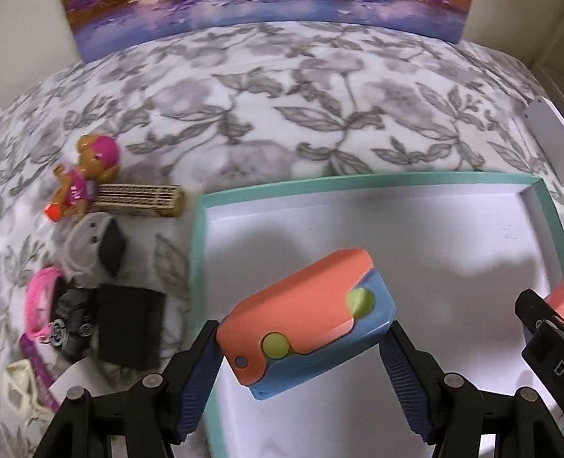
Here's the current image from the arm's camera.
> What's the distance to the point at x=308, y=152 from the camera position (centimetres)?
21.3
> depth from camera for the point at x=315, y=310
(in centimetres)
9.7
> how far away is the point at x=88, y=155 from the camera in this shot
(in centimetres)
18.6
